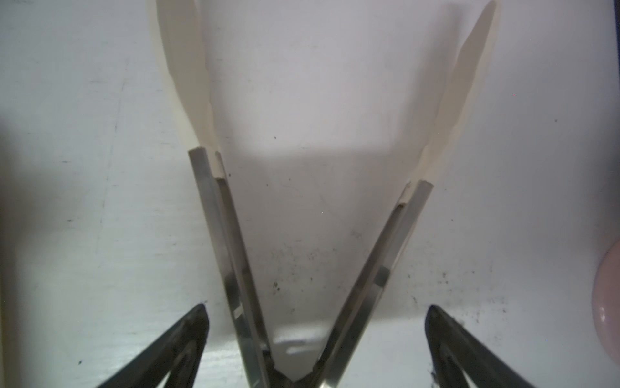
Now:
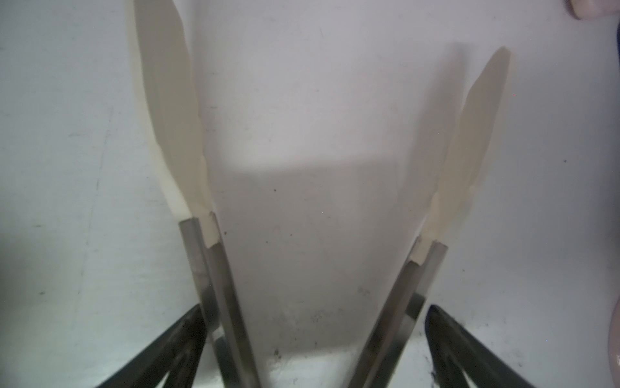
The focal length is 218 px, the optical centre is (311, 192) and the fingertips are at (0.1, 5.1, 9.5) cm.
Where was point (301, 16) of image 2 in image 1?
out of view
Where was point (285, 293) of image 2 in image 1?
[284, 232]
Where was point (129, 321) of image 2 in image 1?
[144, 250]
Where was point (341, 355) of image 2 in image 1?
[335, 290]
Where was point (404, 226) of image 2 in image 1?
[395, 176]
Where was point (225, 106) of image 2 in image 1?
[230, 59]
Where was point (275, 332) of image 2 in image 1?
[275, 267]
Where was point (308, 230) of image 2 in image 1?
[305, 176]
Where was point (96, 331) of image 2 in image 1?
[116, 257]
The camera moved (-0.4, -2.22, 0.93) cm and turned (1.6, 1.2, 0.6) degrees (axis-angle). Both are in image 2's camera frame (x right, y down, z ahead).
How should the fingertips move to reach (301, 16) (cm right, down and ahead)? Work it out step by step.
Same point in image 1: out of view, so can't triangulate
Depth ≈ 10.9 cm
Right of the camera ≈ -0.5 cm
Down from the camera ≈ -8.2 cm
From the fingertips = (right, down, depth) - fingertips = (-0.5, -8.2, 10.9) - (0.1, 5.1, 9.5) = (-0.6, -13.3, 1.4) cm
Would the fingertips close on that exact spot? no
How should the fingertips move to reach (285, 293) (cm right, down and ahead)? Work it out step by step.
Same point in image 1: (284, 232)
Lens distortion: small
Without the rotation = (284, 232) rotated by (-1.6, -1.2, -0.6) degrees = (280, 239)
Parallax in y = 239 - 293 = -54 px
Pixels from centre = 239 - 192 = 47 px
Depth = (focal length · move down - pixels from centre · move ahead) / parallax = (218 · (-2.22) - 47 · 0.93) / (-54) = (-483.96 - 43.71) / (-54) = -527.67 / (-54) = 9.8 cm
Right of the camera ≈ -1.1 cm
Down from the camera ≈ 4.2 cm
From the fingertips = (right, down, depth) - fingertips = (-1.1, 4.2, 9.8) - (0.1, 5.1, 9.5) = (-1.2, -0.9, 0.3) cm
Would the fingertips close on that exact spot? maybe
